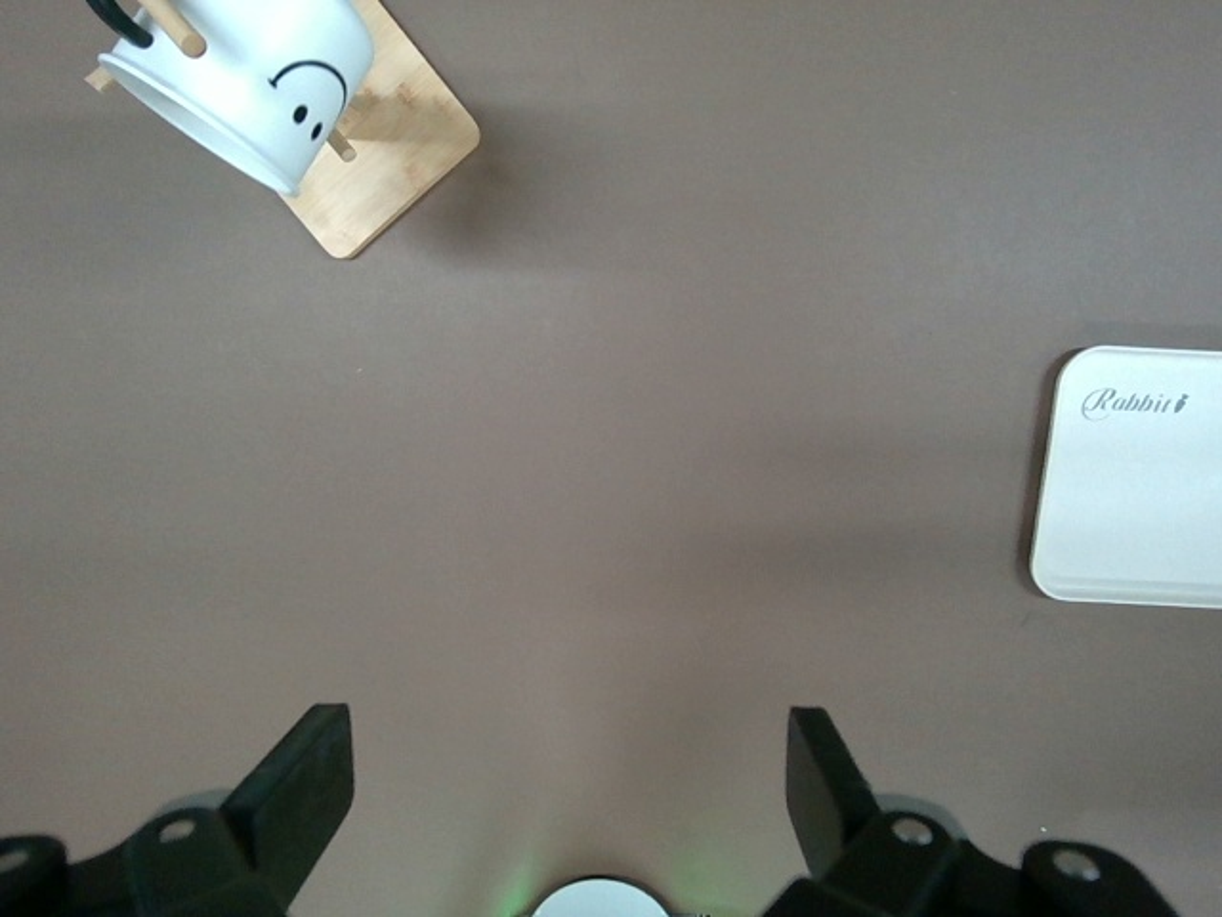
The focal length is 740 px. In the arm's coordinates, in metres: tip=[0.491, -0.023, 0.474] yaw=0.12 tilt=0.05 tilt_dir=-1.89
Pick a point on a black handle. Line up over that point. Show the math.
Black handle: at (128, 33)
Going straight down, the gripper lands at: (617, 463)
Offset right in the image ≈ -0.192 m
Offset up in the image ≈ 0.226 m
Image right, in the arm's axes = (cos(yaw), sin(yaw)) = (cos(0.12), sin(0.12)) = (0.993, 0.120)
Image up, in the arm's axes = (-sin(yaw), cos(yaw)) = (-0.120, 0.993)
Move = offset right × image right + offset up × image up = -0.192 × (0.993, 0.120) + 0.226 × (-0.120, 0.993) = (-0.218, 0.201) m
Goal = tip + move = (0.491, -0.023) + (-0.218, 0.201) = (0.273, 0.178) m
Length of the move = √((-0.218)² + 0.201²) = 0.297 m
Lined up to begin with (within 0.02 m)? 0.297 ≥ 0.02, so no
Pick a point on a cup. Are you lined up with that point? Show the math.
Cup: at (281, 67)
Going straight down, the gripper lands at: (617, 463)
Offset right in the image ≈ -0.139 m
Offset up in the image ≈ 0.219 m
Image right, in the arm's axes = (cos(yaw), sin(yaw)) = (cos(0.12), sin(0.12)) = (0.993, 0.120)
Image up, in the arm's axes = (-sin(yaw), cos(yaw)) = (-0.120, 0.993)
Move = offset right × image right + offset up × image up = -0.139 × (0.993, 0.120) + 0.219 × (-0.120, 0.993) = (-0.164, 0.201) m
Goal = tip + move = (0.491, -0.023) + (-0.164, 0.201) = (0.327, 0.178) m
Length of the move = √((-0.164)² + 0.201²) = 0.259 m
Lined up (within 0.02 m)? 0.259 ≥ 0.02, so no
